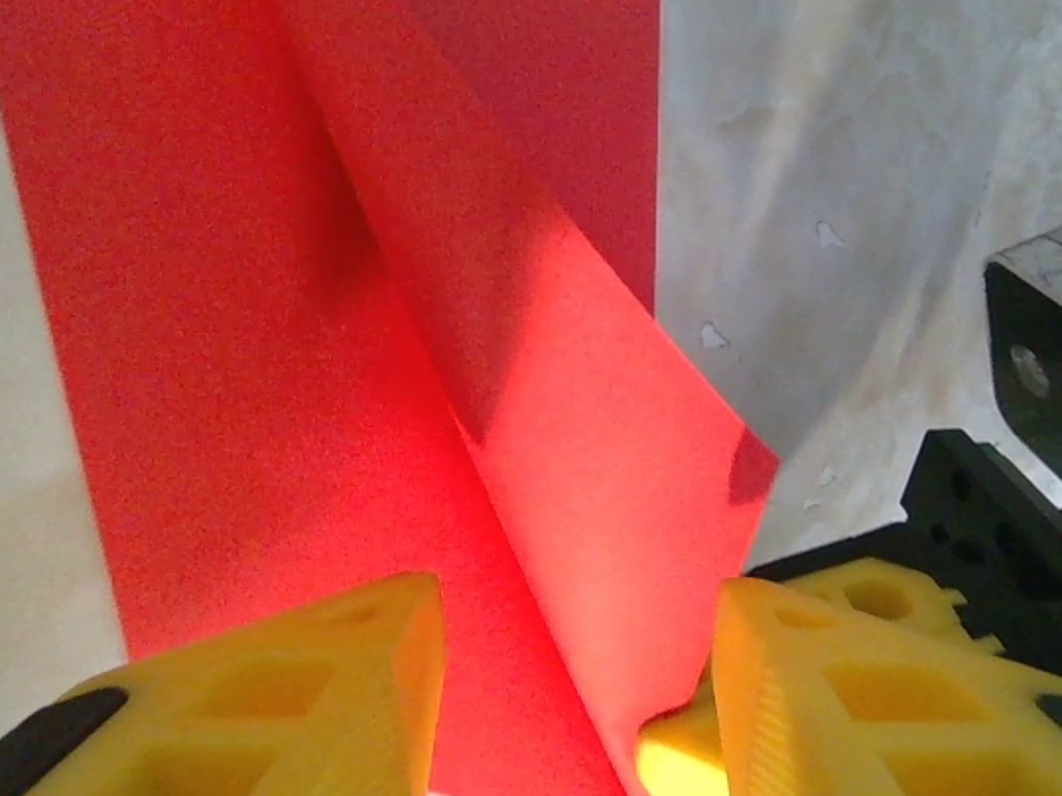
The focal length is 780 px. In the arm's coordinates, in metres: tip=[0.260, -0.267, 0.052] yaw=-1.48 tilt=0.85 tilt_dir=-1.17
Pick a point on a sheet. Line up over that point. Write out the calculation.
Sheet: pixel (546, 444)
Going straight down, the gripper lands at: (399, 518)
Gap right in the picture: about 0.010 m
Gap up in the picture: about 0.016 m
Picture right, in the arm's axes = (cos(yaw), sin(yaw)) = (cos(-1.48), sin(-1.48)) = (0.091, -0.996)
Picture up, in the arm's axes = (-sin(yaw), cos(yaw)) = (0.996, 0.091)
Move = gap right * picture right + gap up * picture up = 0.010 * (0.091, -0.996) + 0.016 * (0.996, 0.091) = (0.017, -0.009) m
New position = tip + move = (0.260, -0.267) + (0.017, -0.009) = (0.277, -0.276) m
Length of the move = sqrt(0.017^2 + (-0.009)^2) = 0.019 m
Lined up before moving (within 0.02 m)? 0.019 < 0.02, so yes
